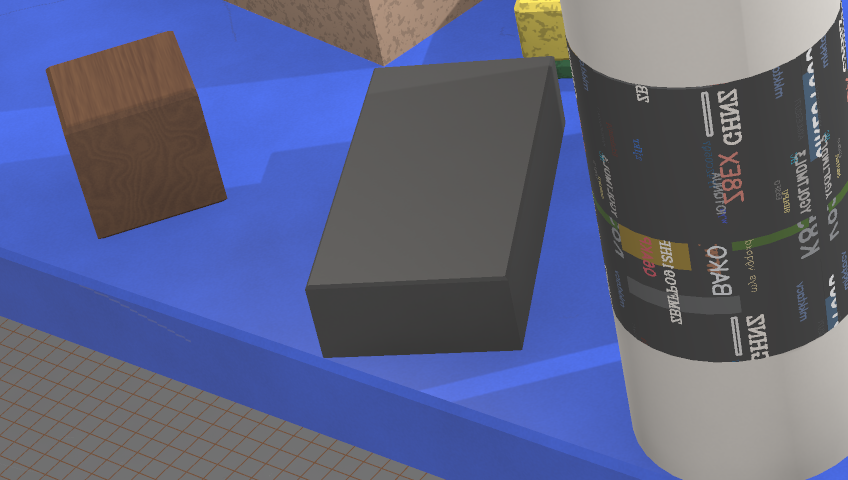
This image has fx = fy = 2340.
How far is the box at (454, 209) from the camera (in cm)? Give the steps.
True size ≈ 5.8 cm
Edge pixels: (337, 187), (545, 227)
Size in pixels = √((545 - 337)² + (227 - 187)²) = 212 px
Depth = focal length × true size / size in pixels = 2340 × 5.8 / 212 = 64.0 cm
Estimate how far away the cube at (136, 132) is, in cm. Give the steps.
True size ≈ 5.4 cm
Edge pixels: (110, 48), (163, 219)
Size in pixels = √((163 - 110)² + (219 - 48)²) = 179 px
Depth = focal length × true size / size in pixels = 2340 × 5.4 / 179 = 70.6 cm
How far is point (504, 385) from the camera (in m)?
0.600
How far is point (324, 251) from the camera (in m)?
0.619
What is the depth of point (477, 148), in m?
0.645
